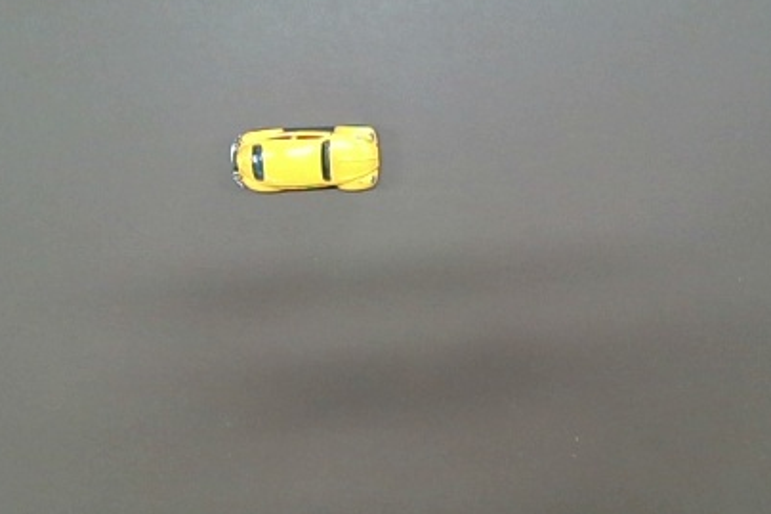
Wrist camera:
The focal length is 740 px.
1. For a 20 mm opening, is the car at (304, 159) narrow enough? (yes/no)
No.
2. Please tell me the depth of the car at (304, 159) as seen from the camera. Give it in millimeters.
Around 536 mm.
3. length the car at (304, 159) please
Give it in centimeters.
Around 10.9 cm.
